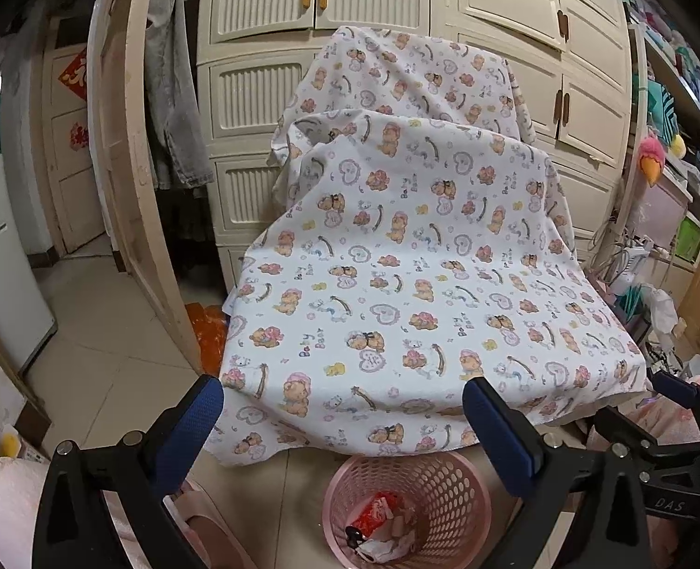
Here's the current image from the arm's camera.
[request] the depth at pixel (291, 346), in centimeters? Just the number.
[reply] 26.6
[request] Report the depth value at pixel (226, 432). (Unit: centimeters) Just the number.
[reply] 24.3
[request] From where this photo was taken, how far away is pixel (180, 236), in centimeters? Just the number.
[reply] 108.2
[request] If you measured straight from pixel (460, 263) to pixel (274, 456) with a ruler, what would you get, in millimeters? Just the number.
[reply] 546
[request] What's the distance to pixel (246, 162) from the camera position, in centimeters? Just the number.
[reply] 59.8
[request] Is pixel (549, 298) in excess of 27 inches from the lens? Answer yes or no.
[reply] No
